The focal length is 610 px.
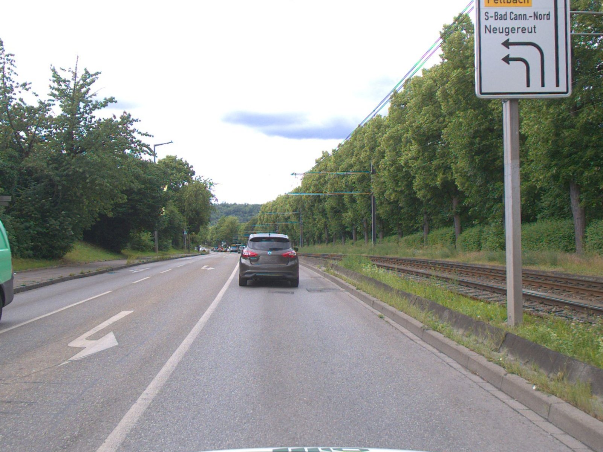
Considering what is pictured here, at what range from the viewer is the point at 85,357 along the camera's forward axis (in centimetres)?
727

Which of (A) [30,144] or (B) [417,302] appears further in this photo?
(A) [30,144]

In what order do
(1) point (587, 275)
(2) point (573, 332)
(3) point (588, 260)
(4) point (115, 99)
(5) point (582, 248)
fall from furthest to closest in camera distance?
(4) point (115, 99), (5) point (582, 248), (3) point (588, 260), (1) point (587, 275), (2) point (573, 332)

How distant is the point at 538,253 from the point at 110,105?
2162 cm

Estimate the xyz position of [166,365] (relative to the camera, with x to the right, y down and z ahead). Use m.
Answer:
(-1.51, 1.48, 6.77)

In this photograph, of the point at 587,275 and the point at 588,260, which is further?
the point at 588,260

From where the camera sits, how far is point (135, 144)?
31491 mm

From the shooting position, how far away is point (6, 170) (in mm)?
27196

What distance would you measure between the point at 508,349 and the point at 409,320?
10.3 feet

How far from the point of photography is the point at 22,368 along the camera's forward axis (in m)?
6.67

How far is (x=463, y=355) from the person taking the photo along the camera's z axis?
7474 mm

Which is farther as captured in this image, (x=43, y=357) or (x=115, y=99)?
(x=115, y=99)

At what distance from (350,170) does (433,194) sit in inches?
1109

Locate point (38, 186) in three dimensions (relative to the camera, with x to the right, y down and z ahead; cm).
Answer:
(-1363, -196, 3123)

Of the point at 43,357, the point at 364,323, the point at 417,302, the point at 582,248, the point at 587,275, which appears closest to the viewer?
the point at 43,357

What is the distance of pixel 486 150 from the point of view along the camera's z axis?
33197 mm

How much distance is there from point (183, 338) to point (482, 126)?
1085 inches

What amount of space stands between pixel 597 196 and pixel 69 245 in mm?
25034

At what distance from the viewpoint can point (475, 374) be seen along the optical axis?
679 cm

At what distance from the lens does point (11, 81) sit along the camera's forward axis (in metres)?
30.9

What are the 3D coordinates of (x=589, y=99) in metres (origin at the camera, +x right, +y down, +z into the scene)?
(11.63, -4.88, 24.76)

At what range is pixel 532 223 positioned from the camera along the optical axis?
102ft

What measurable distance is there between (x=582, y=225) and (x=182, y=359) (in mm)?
23619
